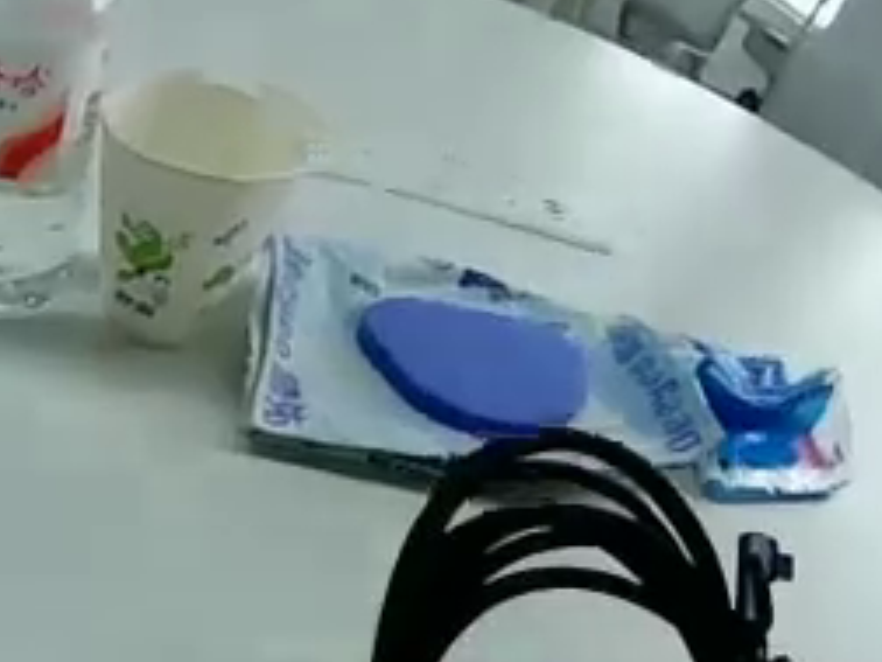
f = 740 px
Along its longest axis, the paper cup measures 10 centimetres.
